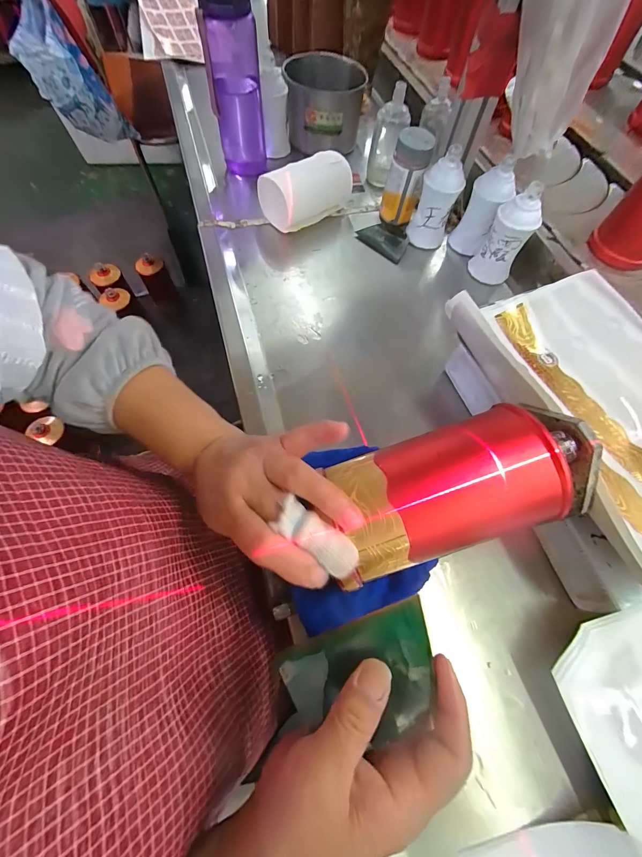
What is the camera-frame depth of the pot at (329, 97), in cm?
57.3
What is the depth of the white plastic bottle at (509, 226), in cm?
44.4
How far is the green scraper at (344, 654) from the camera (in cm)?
18.6
